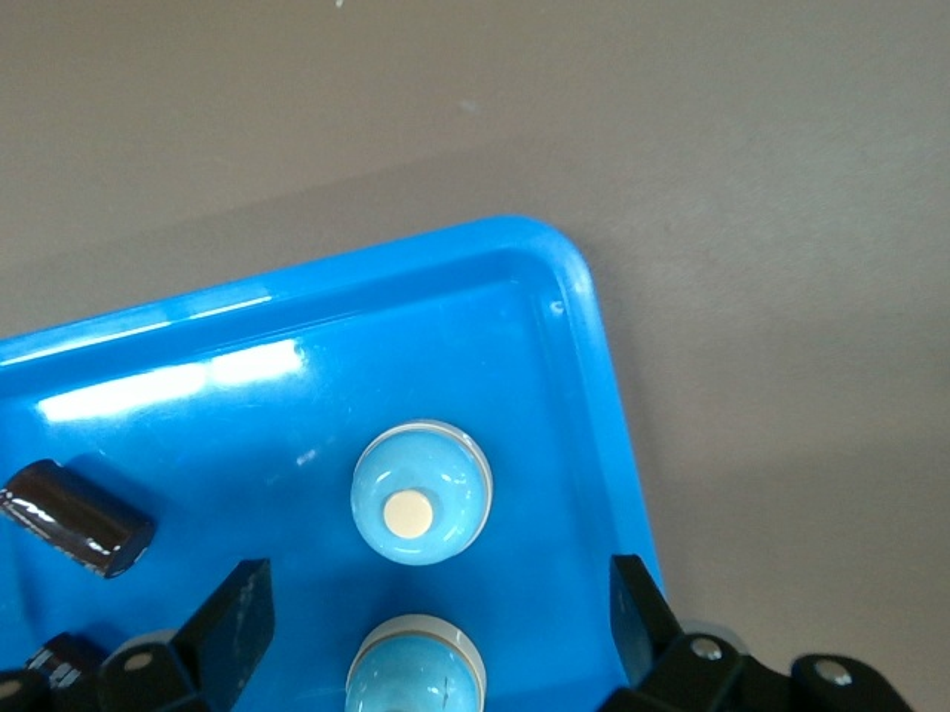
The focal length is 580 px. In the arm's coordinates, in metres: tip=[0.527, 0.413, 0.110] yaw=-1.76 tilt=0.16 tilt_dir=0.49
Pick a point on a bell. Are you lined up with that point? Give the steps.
Bell: at (420, 491)
Spot straight below the gripper: (469, 504)
Gap right in the picture ≈ -0.019 m
Gap up in the picture ≈ 0.007 m
Picture right, in the arm's axes = (cos(yaw), sin(yaw)) = (cos(-1.76), sin(-1.76)) = (-0.188, -0.982)
Picture up, in the arm's axes = (-sin(yaw), cos(yaw)) = (0.982, -0.188)
Move = gap right * picture right + gap up * picture up = -0.019 * (-0.188, -0.982) + 0.007 * (0.982, -0.188) = (0.010, 0.017) m
Goal = tip + move = (0.527, 0.413) + (0.010, 0.017) = (0.537, 0.430) m
Length of the move = sqrt(0.010^2 + 0.017^2) = 0.01972 m
Lined up (within 0.02 m)? 0.01972 < 0.02, so yes
